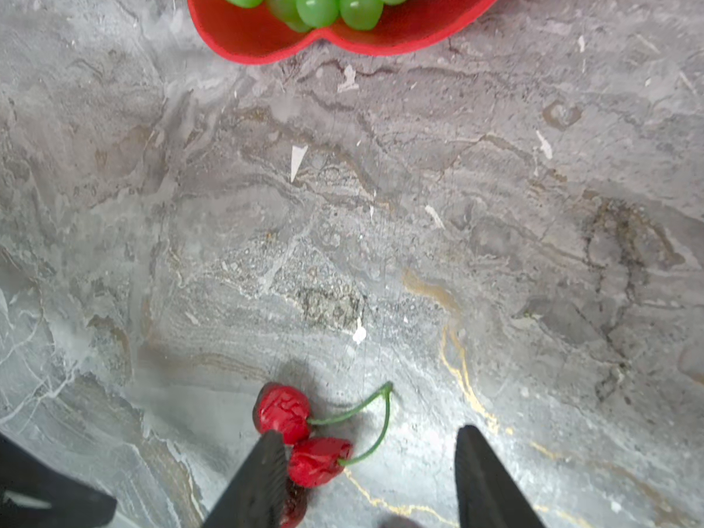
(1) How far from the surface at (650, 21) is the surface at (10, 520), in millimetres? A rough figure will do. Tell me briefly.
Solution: Somewhere around 335 millimeters.
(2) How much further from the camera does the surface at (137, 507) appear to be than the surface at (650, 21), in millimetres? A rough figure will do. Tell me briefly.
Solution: Around 119 millimeters deeper.
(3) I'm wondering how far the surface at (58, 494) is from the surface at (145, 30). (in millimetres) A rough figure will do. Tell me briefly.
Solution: Close to 263 millimeters.
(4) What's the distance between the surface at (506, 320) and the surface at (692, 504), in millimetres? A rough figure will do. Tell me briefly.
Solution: I'd say 83 millimeters.
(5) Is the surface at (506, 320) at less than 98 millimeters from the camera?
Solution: No
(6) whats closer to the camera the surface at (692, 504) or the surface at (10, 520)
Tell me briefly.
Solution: Going with the surface at (692, 504).
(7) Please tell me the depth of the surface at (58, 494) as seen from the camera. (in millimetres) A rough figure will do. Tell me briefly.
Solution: Close to 182 millimeters.
